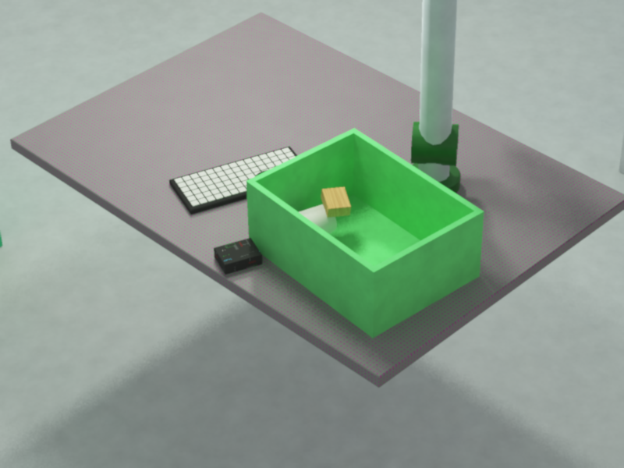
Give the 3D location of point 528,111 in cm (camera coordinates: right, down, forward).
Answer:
(69.1, -39.2, 517.6)

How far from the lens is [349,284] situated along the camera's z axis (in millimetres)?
3233

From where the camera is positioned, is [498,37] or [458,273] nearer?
[458,273]

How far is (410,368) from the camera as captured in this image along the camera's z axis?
4226mm

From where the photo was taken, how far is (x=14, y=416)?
4101 mm

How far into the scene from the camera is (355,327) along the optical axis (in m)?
3.27

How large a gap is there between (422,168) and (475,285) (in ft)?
1.16

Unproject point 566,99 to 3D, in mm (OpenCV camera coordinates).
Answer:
(822, -434, 5228)

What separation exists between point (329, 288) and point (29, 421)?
114.6 centimetres

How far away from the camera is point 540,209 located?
140.89 inches

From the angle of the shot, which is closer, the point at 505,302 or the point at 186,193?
the point at 186,193

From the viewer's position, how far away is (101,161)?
3745mm

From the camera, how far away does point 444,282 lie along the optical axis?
3.32m

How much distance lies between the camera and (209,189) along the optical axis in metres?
3.63

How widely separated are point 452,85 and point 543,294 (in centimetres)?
117.1

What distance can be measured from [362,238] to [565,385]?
94.3cm
